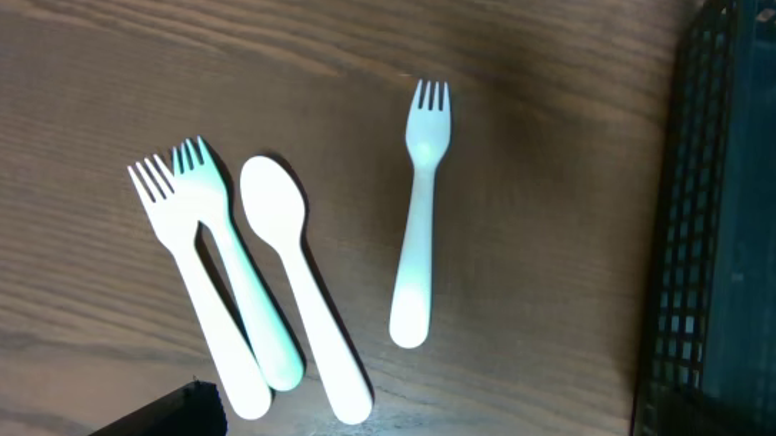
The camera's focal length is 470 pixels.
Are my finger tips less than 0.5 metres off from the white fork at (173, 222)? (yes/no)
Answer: Yes.
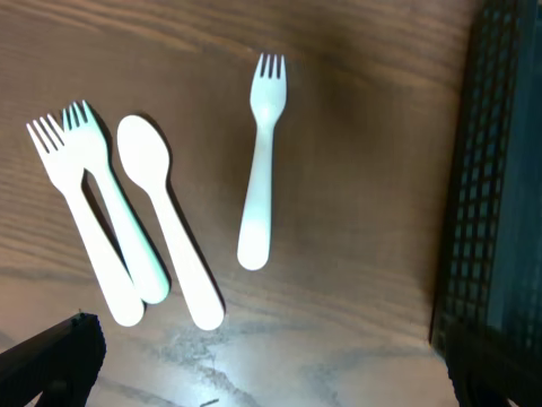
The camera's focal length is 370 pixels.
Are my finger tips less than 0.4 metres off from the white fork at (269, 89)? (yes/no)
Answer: Yes.
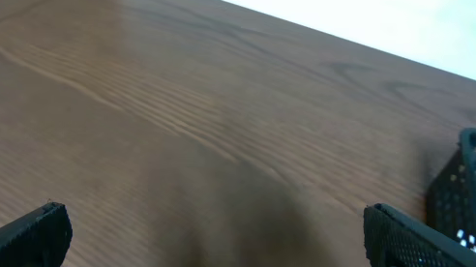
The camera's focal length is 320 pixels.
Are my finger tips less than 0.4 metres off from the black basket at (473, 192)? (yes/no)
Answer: Yes.
